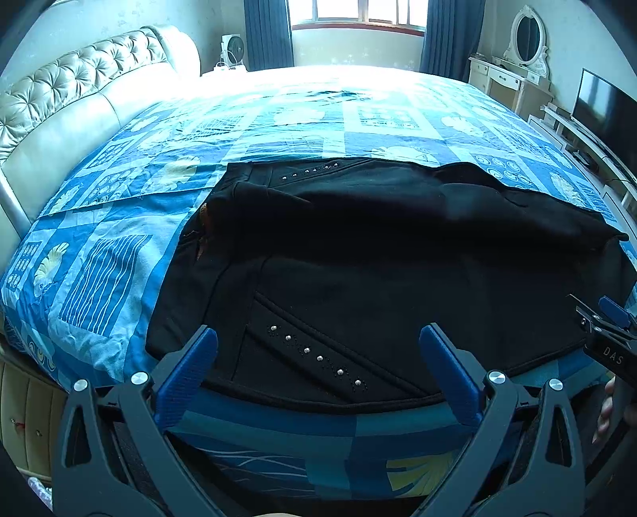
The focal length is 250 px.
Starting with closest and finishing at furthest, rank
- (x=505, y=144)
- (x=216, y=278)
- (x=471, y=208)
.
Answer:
(x=216, y=278) → (x=471, y=208) → (x=505, y=144)

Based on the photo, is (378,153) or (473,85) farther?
(473,85)

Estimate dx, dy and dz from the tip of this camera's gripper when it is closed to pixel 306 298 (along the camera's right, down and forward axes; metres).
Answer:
(-0.010, 0.001, 0.082)

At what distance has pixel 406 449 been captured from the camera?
14.4cm

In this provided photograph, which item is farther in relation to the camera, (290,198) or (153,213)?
(153,213)

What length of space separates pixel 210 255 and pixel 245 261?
4.4 centimetres

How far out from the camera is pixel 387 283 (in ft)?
0.725

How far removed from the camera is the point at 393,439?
14.3cm

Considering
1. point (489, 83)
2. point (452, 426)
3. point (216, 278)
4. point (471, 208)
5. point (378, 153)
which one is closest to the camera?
point (452, 426)

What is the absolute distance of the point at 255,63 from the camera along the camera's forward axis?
215.0 centimetres

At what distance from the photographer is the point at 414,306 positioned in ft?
0.676

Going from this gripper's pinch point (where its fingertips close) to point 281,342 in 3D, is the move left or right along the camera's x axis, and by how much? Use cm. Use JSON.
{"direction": "left", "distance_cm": 2.9}

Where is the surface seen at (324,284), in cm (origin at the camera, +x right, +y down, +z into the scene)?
(0.6, 2.5, 22.1)

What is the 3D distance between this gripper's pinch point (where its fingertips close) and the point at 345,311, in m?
0.078

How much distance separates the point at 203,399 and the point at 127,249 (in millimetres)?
240

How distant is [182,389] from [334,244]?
19.9 centimetres

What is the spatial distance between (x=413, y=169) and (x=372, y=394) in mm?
309

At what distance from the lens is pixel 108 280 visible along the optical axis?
0.787 ft

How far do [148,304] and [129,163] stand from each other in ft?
1.670

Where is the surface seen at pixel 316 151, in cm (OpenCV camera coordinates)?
(-0.2, -18.4, 39.8)

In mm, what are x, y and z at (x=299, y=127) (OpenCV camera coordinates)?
(-40, -282, 480)

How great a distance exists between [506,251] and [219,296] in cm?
33.0

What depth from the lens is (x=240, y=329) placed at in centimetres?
19.4

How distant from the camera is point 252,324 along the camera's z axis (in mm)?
197

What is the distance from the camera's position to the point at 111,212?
13.46 inches

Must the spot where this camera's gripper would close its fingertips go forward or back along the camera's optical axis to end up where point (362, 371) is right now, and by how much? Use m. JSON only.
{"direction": "forward", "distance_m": 0.041}
